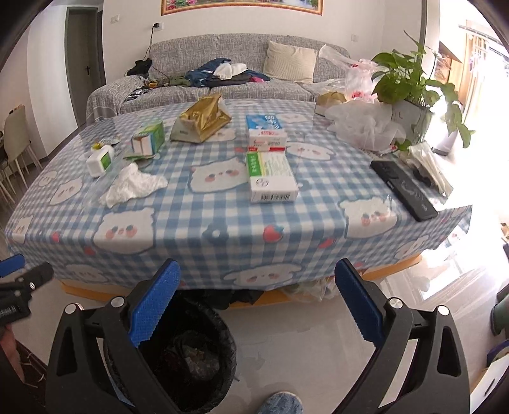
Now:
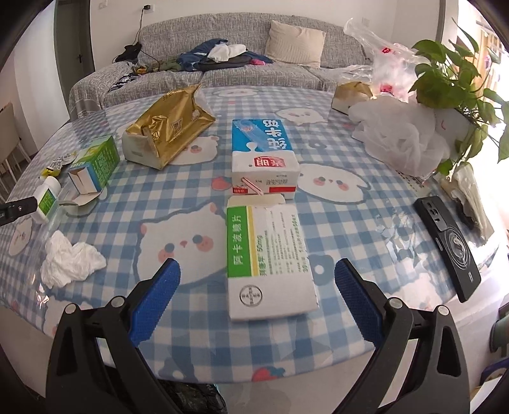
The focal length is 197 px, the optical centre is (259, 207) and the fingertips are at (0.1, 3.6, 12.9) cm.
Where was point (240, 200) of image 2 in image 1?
[253, 152]
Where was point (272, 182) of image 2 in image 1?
[271, 144]
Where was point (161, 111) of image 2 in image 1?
[198, 109]
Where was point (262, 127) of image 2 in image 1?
[264, 119]
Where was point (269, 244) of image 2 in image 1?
[270, 164]
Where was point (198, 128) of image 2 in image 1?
[220, 123]
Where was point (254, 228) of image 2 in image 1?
[262, 159]
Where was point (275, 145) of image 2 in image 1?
[272, 127]
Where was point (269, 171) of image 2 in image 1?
[269, 136]
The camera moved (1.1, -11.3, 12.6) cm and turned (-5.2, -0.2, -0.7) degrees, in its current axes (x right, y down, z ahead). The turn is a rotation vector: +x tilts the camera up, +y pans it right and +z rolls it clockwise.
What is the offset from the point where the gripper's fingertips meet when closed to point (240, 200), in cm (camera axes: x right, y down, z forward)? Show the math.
In image 1: (253, 152)
Lens distortion: small
Without the rotation = (253, 152) rotated by (5.2, 0.2, 0.7) degrees = (254, 132)
Parallax in y = 132 - 200 = -68 px
Pixels from centre = 132 - 207 = -75 px
Depth = (focal length * move down - pixels from centre * move ahead) / parallax = (197 * (-11.3) - (-75) * 12.6) / (-68) = (-2226.1 - (-945)) / (-68) = -1281.1 / (-68) = 18.8 cm
Right of the camera = (x - centre x) * depth / focal length = (240 - 259) * 18.8 / 197 = -1.8 cm
Down from the camera = (y - centre y) * depth / focal length = (200 - 207) * 18.8 / 197 = -0.7 cm
From the fingertips = (right, down, depth) - fingertips = (-1.8, -0.7, 18.8) - (0.1, 3.6, 12.9) = (-1.9, -4.3, 5.9) cm
Between the fingers? no
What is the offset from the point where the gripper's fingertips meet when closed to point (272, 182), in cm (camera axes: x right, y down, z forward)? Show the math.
In image 1: (271, 144)
Lens distortion: too large to triangulate
Estimated depth ≈ 18.7 cm
Right of the camera = (x - centre x) * depth / focal length = (272 - 259) * 18.7 / 197 = 1.2 cm
Down from the camera = (y - centre y) * depth / focal length = (182 - 207) * 18.7 / 197 = -2.4 cm
From the fingertips = (right, down, depth) - fingertips = (1.2, -2.4, 18.7) - (0.1, 3.6, 12.9) = (1.1, -6.0, 5.8) cm
Between the fingers? no
